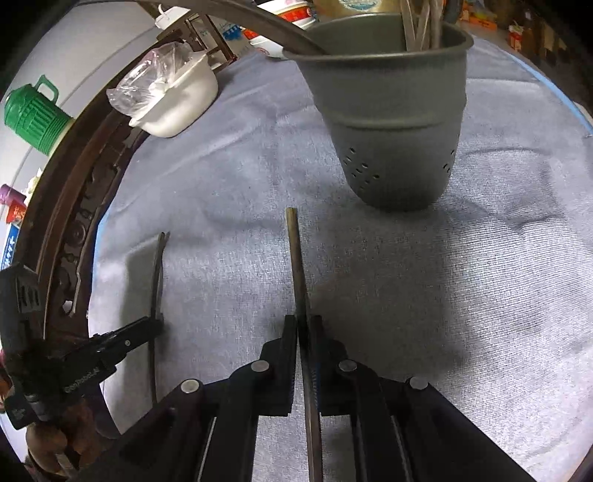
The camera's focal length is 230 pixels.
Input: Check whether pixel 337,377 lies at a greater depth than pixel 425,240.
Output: no
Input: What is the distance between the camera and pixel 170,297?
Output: 183 mm
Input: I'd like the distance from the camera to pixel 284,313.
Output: 136 mm
